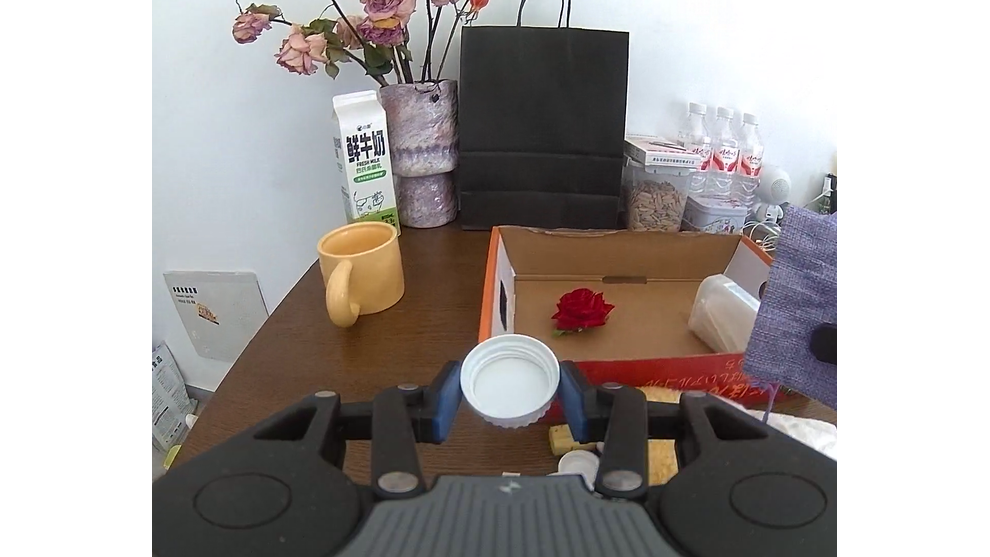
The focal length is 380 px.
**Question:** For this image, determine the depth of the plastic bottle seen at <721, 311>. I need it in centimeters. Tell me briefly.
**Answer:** Estimated at 31.7 cm.

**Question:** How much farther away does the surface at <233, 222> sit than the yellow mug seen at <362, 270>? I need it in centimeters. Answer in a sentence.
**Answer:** I'd say 37.9 cm.

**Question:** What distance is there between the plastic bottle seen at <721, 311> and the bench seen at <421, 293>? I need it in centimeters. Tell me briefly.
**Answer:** 33.1 cm or so.

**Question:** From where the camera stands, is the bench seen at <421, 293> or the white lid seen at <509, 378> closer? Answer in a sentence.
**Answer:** The white lid is closest.

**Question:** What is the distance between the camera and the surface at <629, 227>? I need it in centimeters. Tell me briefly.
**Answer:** Maybe 60.7 cm.

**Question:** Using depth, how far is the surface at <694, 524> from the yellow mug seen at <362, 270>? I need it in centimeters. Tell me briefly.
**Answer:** approx 38.2 cm

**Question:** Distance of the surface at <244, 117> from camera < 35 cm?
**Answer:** no

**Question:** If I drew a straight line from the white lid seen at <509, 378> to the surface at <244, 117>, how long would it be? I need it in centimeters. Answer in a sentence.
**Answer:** It comes to 83.1 cm.

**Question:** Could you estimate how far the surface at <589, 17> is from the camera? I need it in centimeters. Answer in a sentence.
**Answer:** It's about 53.2 cm away.

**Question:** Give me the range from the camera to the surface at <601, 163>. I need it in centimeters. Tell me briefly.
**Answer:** Around 55.3 cm.

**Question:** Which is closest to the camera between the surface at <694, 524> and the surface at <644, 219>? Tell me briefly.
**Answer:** the surface at <694, 524>

